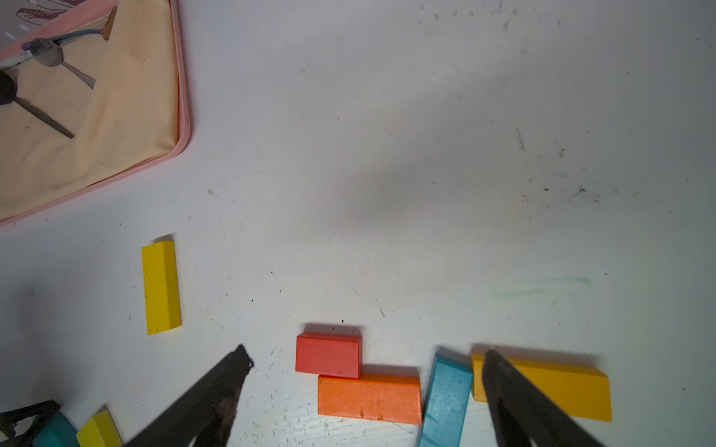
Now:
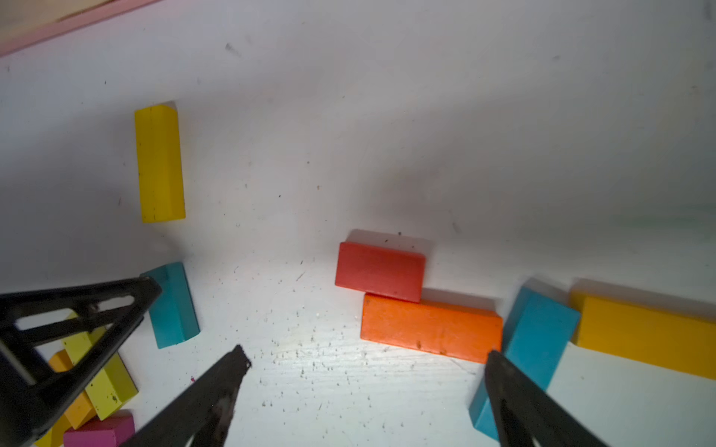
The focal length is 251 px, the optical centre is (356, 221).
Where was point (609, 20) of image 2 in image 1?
[462, 156]
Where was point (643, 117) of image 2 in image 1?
[496, 219]
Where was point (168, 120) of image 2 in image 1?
[167, 252]
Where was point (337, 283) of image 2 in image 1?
[297, 369]
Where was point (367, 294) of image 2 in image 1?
[320, 376]
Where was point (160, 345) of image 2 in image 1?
hidden
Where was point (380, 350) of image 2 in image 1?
[338, 421]
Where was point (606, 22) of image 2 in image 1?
[460, 158]
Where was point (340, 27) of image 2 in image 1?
[287, 173]
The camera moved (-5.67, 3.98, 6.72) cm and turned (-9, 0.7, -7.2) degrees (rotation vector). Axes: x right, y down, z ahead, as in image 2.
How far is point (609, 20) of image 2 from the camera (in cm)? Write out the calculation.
Match in image 1: (462, 156)
Lens distortion: small, but non-square pixels can throw off triangulation
Depth by eye ≈ 16.1 cm
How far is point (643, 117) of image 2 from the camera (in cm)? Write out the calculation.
Match in image 1: (496, 219)
Lens distortion: small
With the camera's turn undone = (496, 219) rotated by (9, -0.7, 7.2) degrees = (495, 197)
Parallax in x = 495 − 643 = -148 px
Pixels from centre = 495 − 356 = 139 px
Depth = (focal length × move right − pixels from centre × move ahead) ÷ parallax = (251 × (-5.67) − 139 × 6.72) ÷ (-148) = (-1423.17 − 934.08) ÷ (-148) = -2357.25 ÷ (-148) = 15.9 cm
